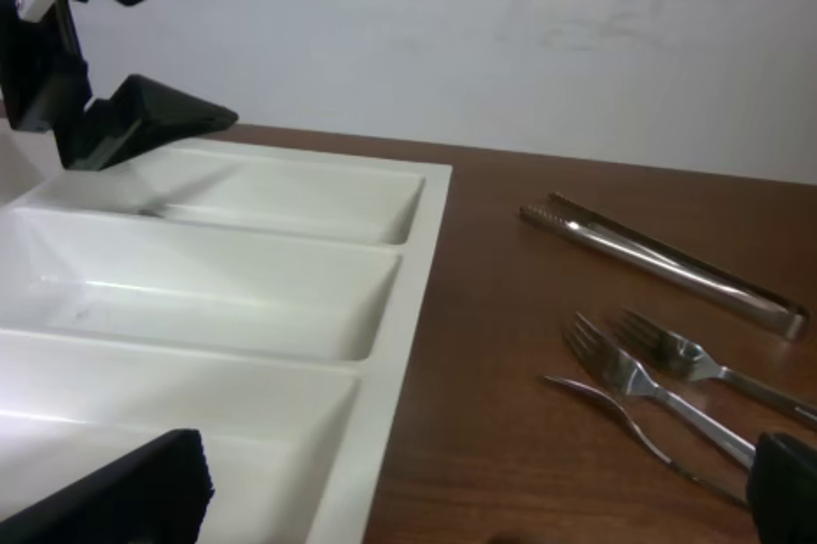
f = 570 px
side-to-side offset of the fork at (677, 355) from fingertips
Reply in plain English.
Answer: 12.2 centimeters right, approximately.
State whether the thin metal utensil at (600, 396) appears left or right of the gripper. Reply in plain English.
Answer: Confirmed: right.
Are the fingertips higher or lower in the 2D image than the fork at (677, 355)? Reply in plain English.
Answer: In the 2D image, the fingertips appear lower than the fork at (677, 355).
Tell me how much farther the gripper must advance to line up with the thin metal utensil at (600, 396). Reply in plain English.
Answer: 18.4 centimeters.
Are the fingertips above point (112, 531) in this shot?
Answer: Yes.
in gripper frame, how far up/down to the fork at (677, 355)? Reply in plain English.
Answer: It's 12.8 centimeters down.
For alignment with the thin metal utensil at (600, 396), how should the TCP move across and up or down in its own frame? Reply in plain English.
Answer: Shift 7.1 centimeters right and 13.4 centimeters down.
